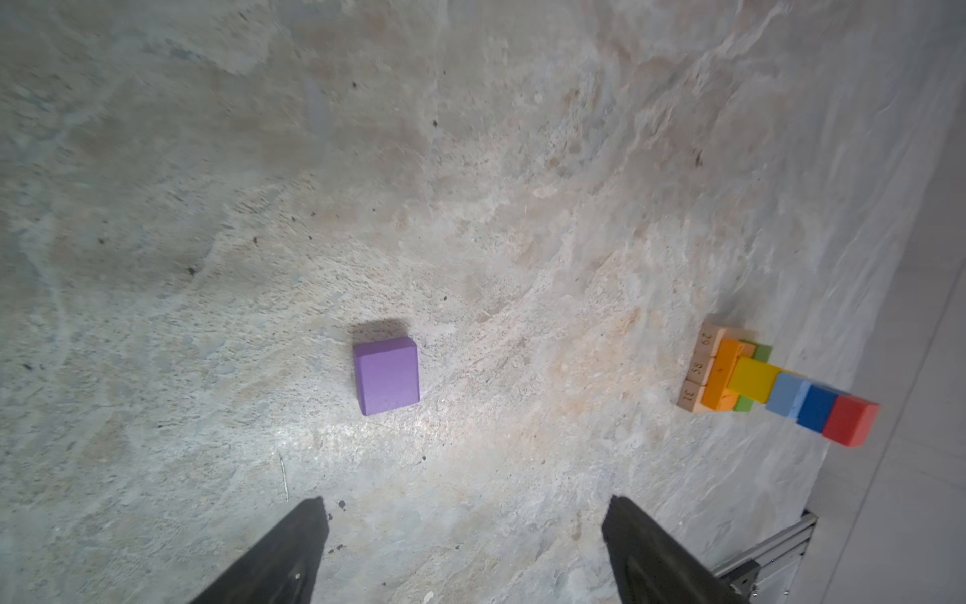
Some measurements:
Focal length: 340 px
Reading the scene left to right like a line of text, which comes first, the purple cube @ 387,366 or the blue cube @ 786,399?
the purple cube

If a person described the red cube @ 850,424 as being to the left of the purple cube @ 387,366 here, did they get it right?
no

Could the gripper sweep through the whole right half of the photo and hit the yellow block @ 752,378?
yes

